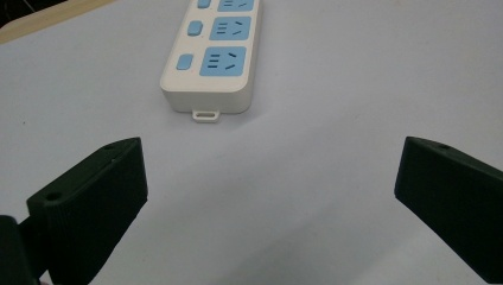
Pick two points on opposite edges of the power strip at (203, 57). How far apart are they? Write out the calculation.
Actual size ≈ 7.4 cm
Edge pixels: (169, 53), (254, 64)
Size in pixels = √((254 − 169)² + (64 − 53)²) = 86 px
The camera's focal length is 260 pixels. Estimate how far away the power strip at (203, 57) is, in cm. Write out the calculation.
Depth = focal length × actual size ÷ size in pixels = 260 × 7.4 ÷ 86 = 22.4 cm
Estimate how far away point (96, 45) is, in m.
0.284
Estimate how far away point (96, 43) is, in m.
0.286
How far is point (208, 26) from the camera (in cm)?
23.3
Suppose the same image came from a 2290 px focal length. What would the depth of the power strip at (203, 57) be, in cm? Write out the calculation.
Depth = focal length × actual size ÷ size in pixels = 2290 × 7.4 ÷ 86 = 197.0 cm
